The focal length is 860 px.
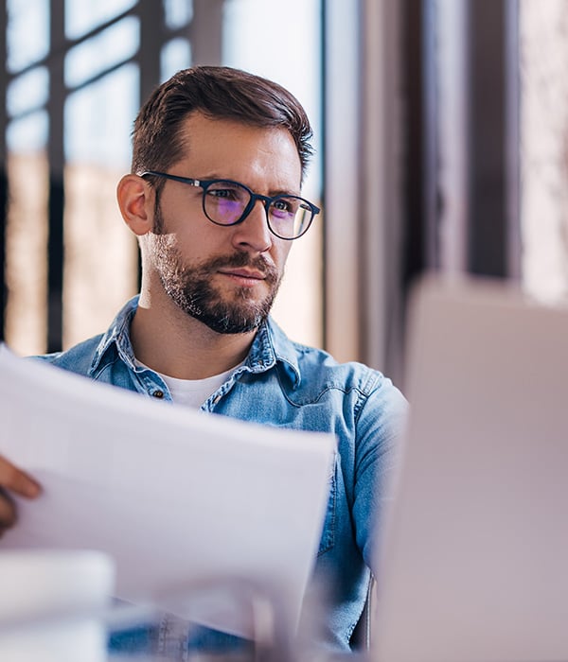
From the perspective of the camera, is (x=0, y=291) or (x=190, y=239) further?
(x=0, y=291)

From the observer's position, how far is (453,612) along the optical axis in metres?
0.47

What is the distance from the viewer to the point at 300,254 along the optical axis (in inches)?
95.7

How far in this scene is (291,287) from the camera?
2.44m

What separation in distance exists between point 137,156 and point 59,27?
31.7 inches

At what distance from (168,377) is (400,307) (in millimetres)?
1117

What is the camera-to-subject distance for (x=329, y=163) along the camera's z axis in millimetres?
2389

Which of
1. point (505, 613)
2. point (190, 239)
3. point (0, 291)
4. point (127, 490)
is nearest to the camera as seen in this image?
point (505, 613)

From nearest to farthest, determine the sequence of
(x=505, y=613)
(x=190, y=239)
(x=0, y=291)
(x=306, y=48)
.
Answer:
(x=505, y=613) → (x=190, y=239) → (x=0, y=291) → (x=306, y=48)

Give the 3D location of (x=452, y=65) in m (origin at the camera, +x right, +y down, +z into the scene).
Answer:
(0.42, -0.66, 2.12)

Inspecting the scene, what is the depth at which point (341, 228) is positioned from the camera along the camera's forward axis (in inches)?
95.0

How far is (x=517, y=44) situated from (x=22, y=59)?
117cm

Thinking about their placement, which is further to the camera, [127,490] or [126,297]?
[126,297]

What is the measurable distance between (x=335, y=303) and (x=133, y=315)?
1.06 meters

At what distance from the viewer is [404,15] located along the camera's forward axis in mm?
2191

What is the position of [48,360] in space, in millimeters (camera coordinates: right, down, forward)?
(-394, 50, 1442)

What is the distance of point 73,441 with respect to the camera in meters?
0.61

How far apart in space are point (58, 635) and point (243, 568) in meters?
0.16

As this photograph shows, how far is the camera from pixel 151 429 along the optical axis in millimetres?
581

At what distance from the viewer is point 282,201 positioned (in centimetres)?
131

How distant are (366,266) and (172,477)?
1.85 meters

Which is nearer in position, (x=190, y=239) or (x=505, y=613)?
(x=505, y=613)

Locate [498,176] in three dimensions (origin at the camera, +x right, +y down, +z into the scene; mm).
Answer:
(511, -369, 2053)
